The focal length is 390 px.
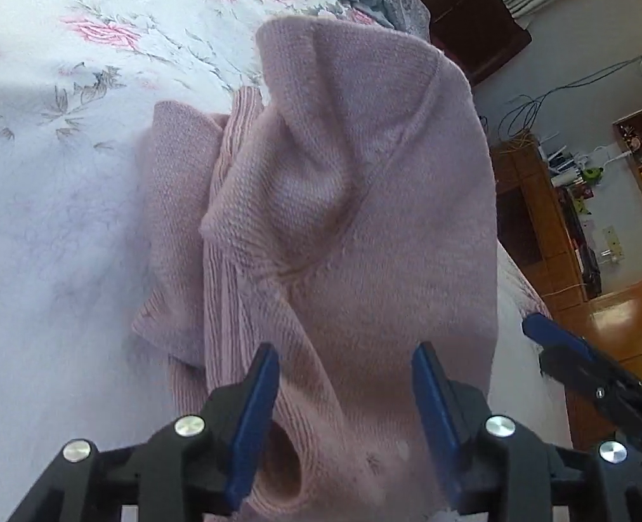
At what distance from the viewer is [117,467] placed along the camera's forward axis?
0.07 m

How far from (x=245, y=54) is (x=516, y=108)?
2.08 meters

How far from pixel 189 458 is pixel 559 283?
2.25m

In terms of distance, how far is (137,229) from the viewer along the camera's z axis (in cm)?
20.3

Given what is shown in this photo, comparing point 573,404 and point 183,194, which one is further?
point 573,404

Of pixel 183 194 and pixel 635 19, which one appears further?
pixel 635 19

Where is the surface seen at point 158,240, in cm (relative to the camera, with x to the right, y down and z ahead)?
(-8.4, -1.1, 19.0)

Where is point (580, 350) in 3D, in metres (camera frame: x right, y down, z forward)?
(0.180, 0.063, 0.223)

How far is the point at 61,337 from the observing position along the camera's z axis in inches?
6.26

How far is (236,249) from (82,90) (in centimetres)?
19.6

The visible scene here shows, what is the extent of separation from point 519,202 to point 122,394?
8.341 feet

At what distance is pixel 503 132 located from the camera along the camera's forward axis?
7.370 feet

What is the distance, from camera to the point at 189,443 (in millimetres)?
74

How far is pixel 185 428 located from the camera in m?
0.08

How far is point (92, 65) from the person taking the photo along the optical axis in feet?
0.80

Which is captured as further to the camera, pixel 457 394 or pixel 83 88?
pixel 83 88

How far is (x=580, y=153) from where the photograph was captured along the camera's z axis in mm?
2372
